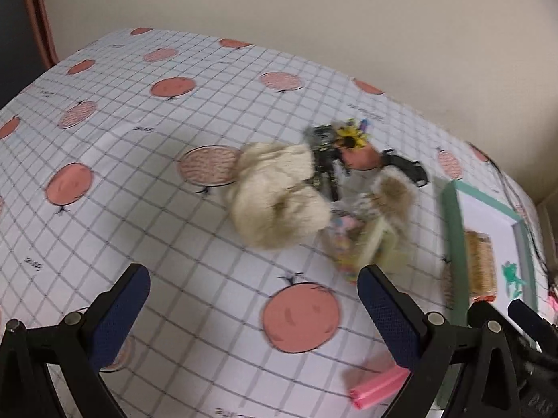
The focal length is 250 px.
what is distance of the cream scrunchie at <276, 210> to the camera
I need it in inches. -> 7.9 inches.
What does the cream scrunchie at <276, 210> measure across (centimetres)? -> 6.9 centimetres.
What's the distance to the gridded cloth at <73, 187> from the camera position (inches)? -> 9.1 inches.
